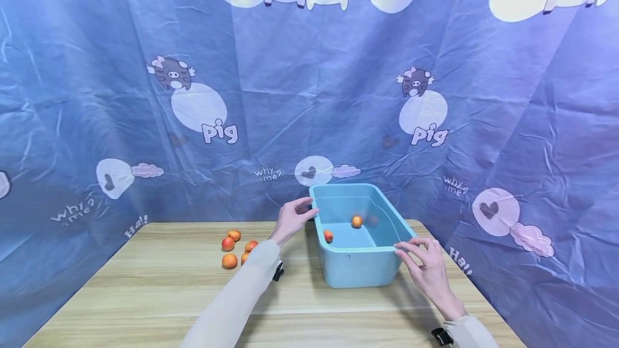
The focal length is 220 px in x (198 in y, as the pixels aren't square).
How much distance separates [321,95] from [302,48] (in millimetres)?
127

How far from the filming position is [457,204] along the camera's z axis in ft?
2.208

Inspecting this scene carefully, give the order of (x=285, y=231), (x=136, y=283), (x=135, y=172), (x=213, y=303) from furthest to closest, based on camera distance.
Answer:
1. (x=135, y=172)
2. (x=136, y=283)
3. (x=285, y=231)
4. (x=213, y=303)

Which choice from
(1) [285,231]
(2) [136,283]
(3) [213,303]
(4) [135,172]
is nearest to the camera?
(3) [213,303]

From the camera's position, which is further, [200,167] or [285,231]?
[200,167]

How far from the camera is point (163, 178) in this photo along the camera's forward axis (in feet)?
2.264

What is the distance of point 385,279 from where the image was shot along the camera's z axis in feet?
1.841

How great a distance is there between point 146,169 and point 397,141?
76.2cm

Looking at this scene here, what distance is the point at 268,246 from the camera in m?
0.469

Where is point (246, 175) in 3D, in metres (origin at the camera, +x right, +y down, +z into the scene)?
(-0.184, 0.005, 0.710)

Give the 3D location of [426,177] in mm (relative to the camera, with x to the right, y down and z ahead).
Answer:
(401, 11, 737)

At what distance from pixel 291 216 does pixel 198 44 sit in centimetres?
49.1

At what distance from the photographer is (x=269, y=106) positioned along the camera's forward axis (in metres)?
0.590

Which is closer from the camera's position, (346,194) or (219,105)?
(219,105)

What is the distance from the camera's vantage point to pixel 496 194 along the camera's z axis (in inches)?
21.64

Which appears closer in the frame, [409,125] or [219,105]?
[219,105]

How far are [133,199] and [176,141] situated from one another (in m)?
0.281

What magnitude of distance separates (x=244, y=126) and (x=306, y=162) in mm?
221

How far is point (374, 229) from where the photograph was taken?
0.807 metres

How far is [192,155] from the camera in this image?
0.660 m

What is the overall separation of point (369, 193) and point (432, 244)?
0.968 ft

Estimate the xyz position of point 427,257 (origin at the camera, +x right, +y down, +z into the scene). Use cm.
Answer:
(24.0, 18.1, 43.8)

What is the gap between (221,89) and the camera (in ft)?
1.846
